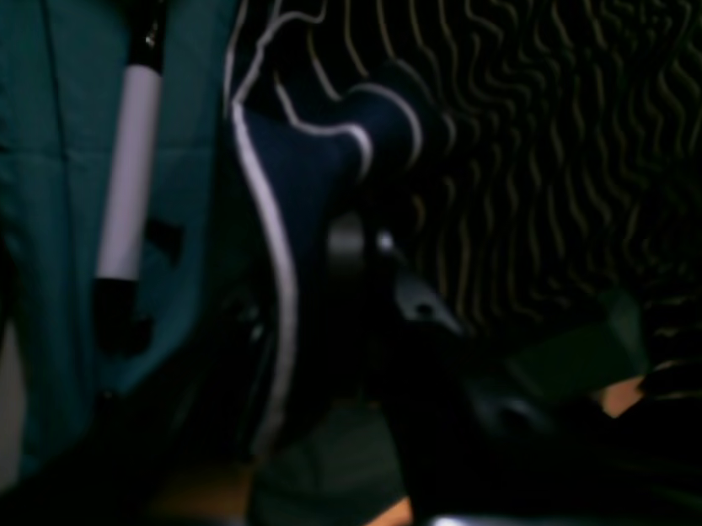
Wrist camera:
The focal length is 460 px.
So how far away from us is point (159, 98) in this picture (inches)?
8.3 inches
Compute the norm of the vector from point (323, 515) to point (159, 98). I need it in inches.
8.5 inches
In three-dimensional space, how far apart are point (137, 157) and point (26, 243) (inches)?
2.2 inches
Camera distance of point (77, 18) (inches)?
8.1 inches
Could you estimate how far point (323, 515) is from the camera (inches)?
8.8 inches
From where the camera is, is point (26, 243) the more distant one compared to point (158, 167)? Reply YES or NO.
NO
